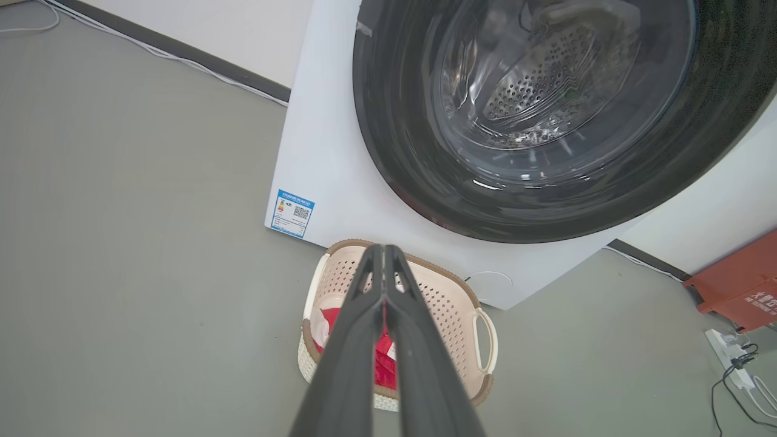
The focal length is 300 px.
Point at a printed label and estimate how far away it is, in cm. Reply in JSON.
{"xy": [292, 207], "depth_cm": 54.3}
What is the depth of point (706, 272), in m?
1.160
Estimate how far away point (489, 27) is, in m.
0.368
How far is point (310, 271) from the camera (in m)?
0.579
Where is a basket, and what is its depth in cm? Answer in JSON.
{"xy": [449, 296], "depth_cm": 55.2}
